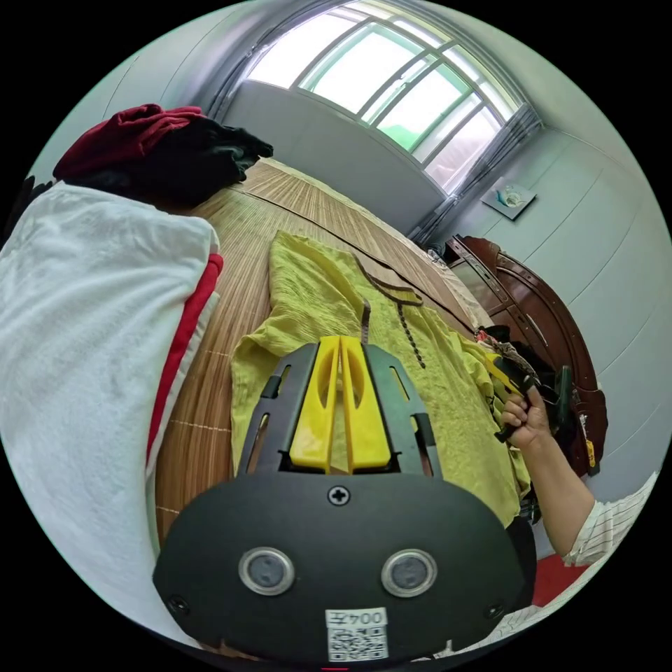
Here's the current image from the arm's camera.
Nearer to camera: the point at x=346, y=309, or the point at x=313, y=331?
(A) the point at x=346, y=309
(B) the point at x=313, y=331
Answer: (B)
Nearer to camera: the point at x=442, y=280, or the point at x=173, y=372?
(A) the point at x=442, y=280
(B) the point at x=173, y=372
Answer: (B)
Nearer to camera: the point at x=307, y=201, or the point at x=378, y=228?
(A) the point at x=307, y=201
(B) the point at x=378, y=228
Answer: (A)
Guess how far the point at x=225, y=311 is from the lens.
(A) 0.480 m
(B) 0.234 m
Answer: (B)
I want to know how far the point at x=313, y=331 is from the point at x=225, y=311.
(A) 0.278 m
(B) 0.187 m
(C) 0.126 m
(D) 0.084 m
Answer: (C)
